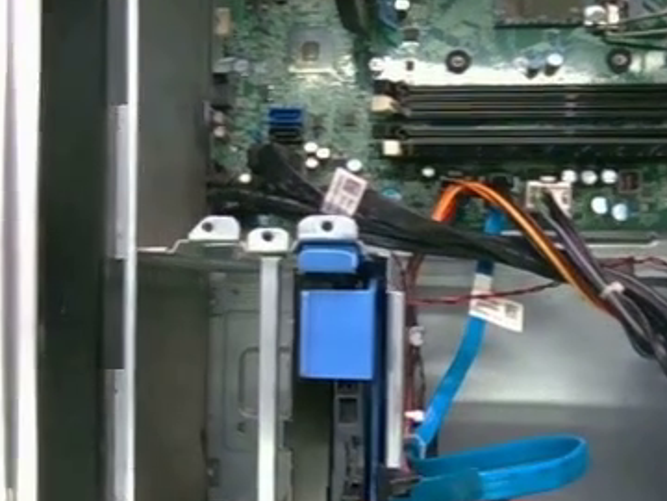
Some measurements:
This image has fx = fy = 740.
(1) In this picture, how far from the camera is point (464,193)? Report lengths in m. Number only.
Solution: 0.328
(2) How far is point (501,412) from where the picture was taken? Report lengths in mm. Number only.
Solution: 363
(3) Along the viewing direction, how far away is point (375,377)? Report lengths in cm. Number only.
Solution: 22.1
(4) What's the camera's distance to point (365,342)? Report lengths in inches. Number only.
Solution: 8.5
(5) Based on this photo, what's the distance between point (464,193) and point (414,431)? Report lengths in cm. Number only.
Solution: 10.7
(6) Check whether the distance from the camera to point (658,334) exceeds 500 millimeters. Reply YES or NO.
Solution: NO
